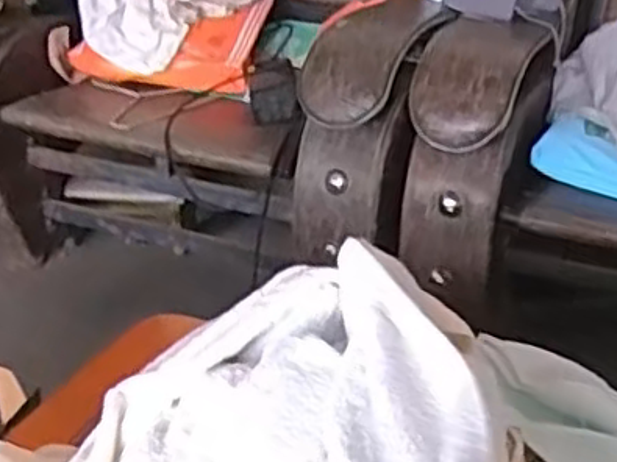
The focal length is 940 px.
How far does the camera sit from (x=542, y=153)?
1.306 m

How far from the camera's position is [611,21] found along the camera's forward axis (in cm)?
159.2

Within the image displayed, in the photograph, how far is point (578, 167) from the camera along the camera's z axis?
129.0cm

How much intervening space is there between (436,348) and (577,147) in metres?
0.852

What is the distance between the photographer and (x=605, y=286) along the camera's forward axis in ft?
4.365

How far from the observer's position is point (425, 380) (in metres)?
0.524

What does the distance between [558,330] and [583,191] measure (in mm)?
249

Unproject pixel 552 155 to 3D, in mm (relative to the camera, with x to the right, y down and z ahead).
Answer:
(343, -107, 1303)

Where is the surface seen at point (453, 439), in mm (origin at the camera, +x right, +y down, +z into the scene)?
(75, 107, 475)

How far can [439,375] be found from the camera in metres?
0.522

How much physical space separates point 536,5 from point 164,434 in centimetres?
112.1

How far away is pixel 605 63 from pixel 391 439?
110.3cm

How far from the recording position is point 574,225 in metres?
1.224

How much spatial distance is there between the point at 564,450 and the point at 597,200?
652 mm

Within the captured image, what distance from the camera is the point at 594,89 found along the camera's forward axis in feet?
4.585

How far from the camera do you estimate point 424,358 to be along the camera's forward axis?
538 millimetres

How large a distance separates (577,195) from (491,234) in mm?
136

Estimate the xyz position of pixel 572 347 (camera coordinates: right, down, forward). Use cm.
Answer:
(41.3, 18.2, 144.1)
